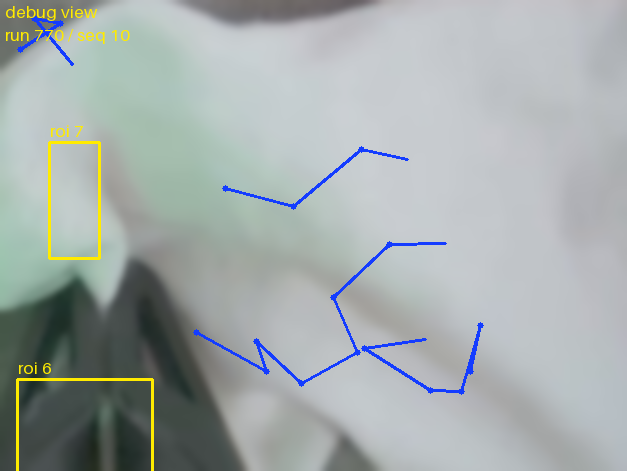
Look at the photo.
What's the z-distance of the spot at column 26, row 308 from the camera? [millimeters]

about 85 millimeters

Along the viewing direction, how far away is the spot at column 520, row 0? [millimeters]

about 112 millimeters

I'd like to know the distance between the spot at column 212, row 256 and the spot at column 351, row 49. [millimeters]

about 31 millimeters

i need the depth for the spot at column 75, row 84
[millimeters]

about 82 millimeters

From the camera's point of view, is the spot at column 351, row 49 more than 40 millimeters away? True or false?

true

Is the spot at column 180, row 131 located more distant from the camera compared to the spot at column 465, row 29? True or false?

false

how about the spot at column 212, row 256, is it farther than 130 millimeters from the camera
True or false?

false

